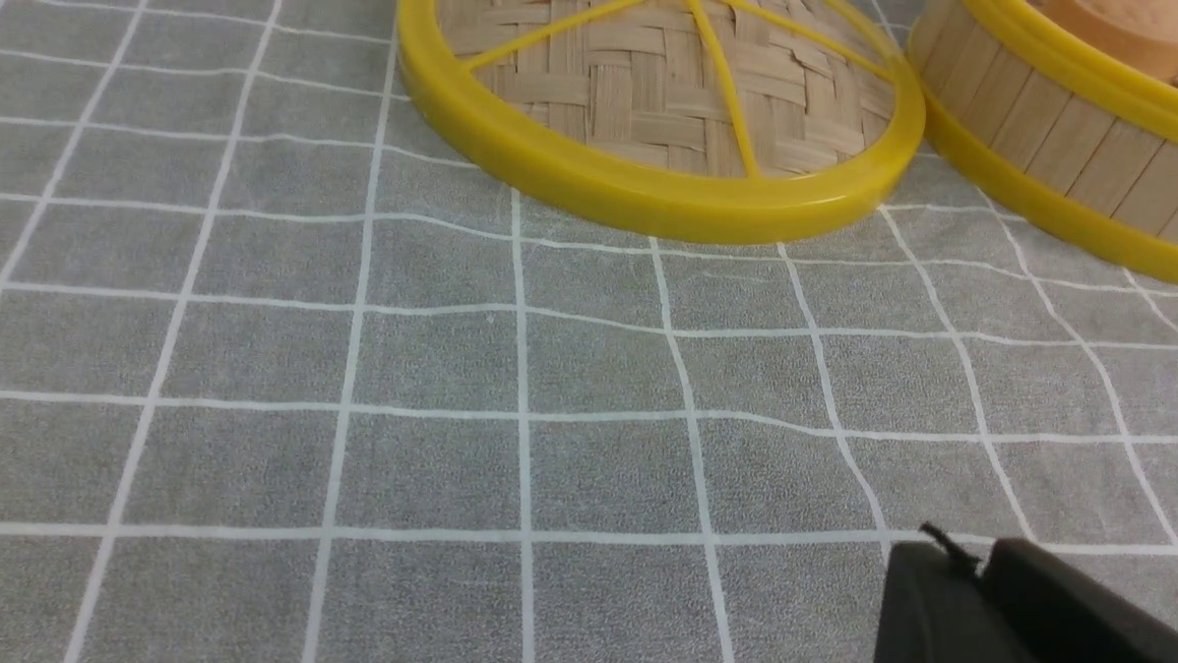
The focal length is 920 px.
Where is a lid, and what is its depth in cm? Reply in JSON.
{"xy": [655, 112], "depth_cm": 34.1}
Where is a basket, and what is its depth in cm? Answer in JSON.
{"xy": [1080, 154], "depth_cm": 36.0}
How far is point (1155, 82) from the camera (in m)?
0.33
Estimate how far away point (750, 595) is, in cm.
23.6
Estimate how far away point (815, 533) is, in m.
0.25
